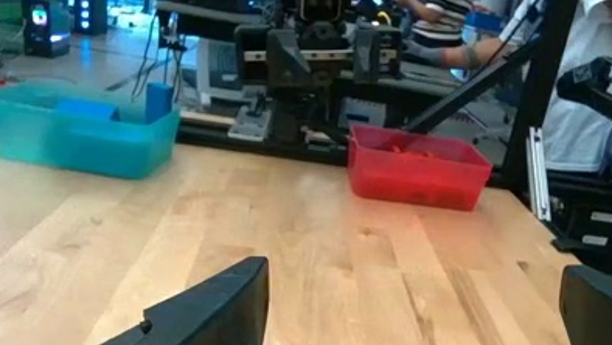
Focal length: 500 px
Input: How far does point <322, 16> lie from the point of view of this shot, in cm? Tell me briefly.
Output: The distance from the camera to point <322, 16> is 57.6cm.
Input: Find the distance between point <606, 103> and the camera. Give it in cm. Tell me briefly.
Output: Point <606, 103> sits 71.6cm from the camera.
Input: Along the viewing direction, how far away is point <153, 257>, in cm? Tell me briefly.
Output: The z-distance from the camera to point <153, 257> is 45.9cm.
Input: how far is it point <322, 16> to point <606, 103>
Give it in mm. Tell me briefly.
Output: The estimated distance from point <606, 103> to point <322, 16> is 464mm.
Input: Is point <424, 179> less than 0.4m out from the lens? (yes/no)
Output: no
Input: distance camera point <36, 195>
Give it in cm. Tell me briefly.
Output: In this image, the depth of point <36, 195> is roughly 54.8cm.
